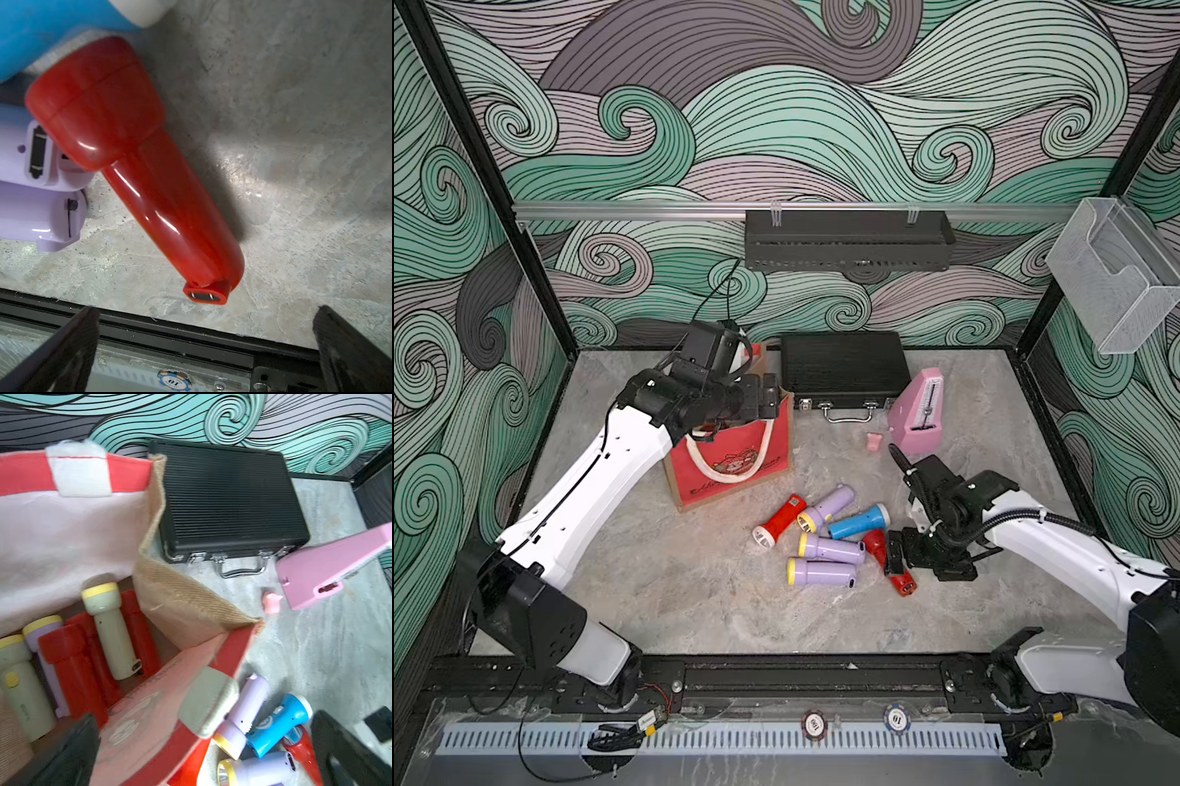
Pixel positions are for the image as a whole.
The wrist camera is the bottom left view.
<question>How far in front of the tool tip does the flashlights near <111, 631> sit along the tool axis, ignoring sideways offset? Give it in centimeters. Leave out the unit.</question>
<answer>17.8</answer>
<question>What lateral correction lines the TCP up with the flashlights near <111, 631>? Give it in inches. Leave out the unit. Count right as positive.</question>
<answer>-4.8</answer>
